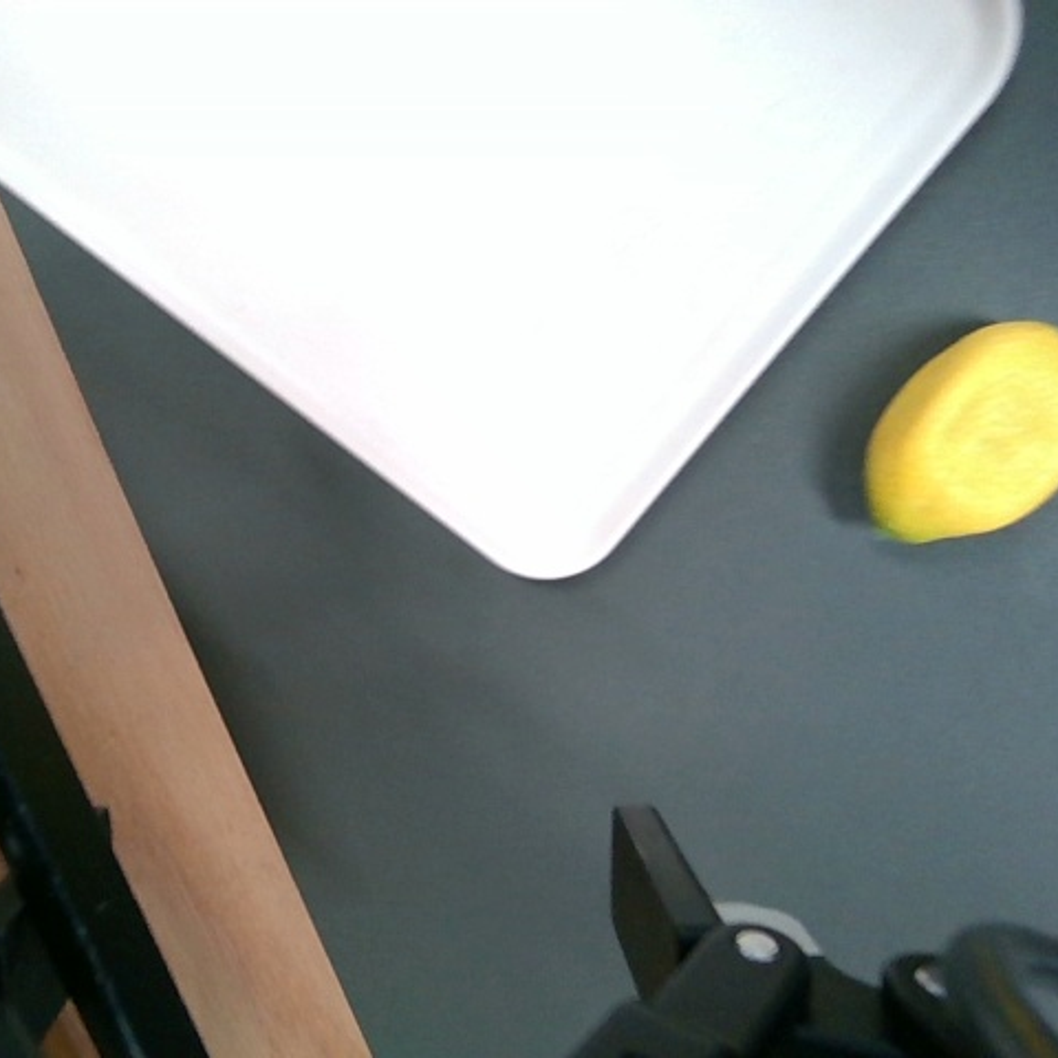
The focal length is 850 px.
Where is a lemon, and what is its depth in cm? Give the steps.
Pixel: (981, 433)
Endpoints: (924, 367), (1037, 508)
Size in the image = √((1037 - 924)² + (508 - 367)²) = 181 px
Physical size ≈ 6.1 cm
Depth = focal length · physical size / size in the image = 850 · 6.1 / 181 = 28.6 cm
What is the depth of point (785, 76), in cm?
30.7
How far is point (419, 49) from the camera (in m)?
0.331
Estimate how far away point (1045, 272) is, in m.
0.306
